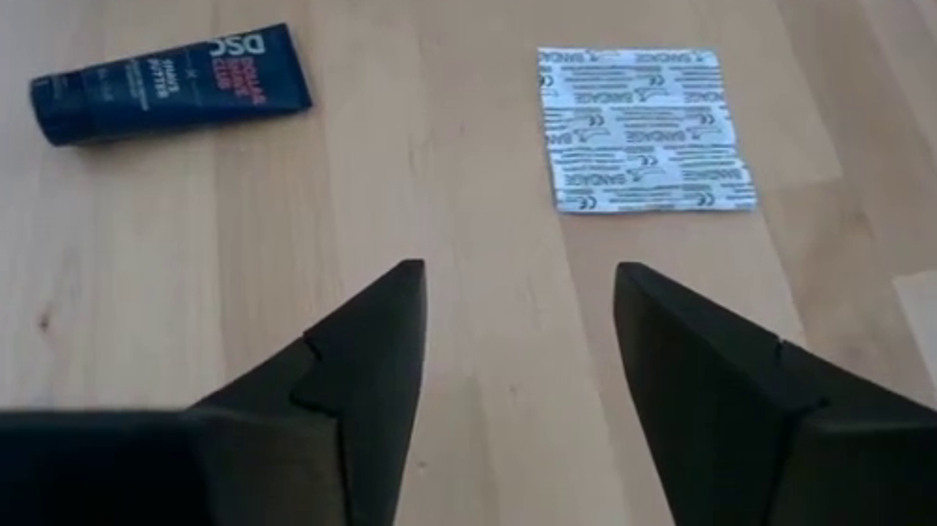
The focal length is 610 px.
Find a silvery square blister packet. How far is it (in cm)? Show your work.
Position in the image: (646, 128)
Edge pixels: (542, 131), (733, 126)
Apparent size = √((733 - 542)² + (131 - 126)²) = 191 px
Actual size ≈ 9.1 cm
Distance from the camera = focal length · actual size / apparent size = 610 · 9.1 / 191 = 29.1 cm
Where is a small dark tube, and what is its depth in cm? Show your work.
Position in the image: (171, 81)
Edge pixels: (160, 51), (177, 128)
Apparent size = √((177 - 160)² + (128 - 51)²) = 79 px
Actual size ≈ 3.4 cm
Distance from the camera = focal length · actual size / apparent size = 610 · 3.4 / 79 = 26.3 cm
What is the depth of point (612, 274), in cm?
25.5
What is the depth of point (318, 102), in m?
0.271
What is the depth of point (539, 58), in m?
0.289
